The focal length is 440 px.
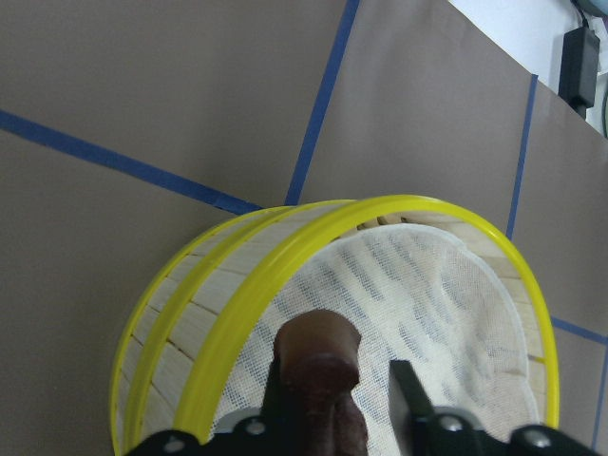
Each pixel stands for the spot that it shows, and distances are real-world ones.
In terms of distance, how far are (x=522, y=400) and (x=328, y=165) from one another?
0.194m

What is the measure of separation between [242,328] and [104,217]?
130 millimetres

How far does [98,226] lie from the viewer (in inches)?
9.36

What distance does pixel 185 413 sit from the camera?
14.7cm

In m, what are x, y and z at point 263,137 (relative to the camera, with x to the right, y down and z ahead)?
(-0.029, -0.060, 0.291)

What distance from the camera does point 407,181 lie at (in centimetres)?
35.9

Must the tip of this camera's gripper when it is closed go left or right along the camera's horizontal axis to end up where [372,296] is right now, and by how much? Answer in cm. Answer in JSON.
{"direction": "right", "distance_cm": 2.1}

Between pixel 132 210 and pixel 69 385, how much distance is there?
9.8cm

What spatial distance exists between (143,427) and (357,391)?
10.1 cm

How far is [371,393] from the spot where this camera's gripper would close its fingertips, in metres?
0.073

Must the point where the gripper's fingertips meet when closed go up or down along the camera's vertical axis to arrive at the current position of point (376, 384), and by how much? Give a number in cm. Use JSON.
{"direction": "down", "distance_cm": 2.3}

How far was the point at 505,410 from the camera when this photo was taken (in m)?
0.265

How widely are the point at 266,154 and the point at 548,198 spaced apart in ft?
1.103

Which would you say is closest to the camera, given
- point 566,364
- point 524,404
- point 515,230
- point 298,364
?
point 298,364

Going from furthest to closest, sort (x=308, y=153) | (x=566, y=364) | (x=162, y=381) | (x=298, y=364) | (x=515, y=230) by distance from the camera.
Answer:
1. (x=566, y=364)
2. (x=515, y=230)
3. (x=308, y=153)
4. (x=162, y=381)
5. (x=298, y=364)

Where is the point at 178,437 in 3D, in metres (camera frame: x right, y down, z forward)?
(-0.031, 0.050, 0.105)

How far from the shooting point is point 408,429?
0.425 feet

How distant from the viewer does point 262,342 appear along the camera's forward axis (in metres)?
0.190

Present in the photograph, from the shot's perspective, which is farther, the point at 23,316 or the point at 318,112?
the point at 318,112

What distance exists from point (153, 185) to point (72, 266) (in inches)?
2.39

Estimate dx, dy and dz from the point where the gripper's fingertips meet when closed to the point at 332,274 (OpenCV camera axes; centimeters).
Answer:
(0.0, -3.6, 5.0)

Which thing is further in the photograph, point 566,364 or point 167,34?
point 566,364

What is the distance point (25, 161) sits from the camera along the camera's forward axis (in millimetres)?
220

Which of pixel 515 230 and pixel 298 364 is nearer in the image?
pixel 298 364

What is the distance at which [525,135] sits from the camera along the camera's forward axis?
1.470 feet

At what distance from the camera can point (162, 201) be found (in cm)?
25.6

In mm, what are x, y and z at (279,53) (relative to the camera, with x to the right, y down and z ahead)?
(-19, -118, 298)
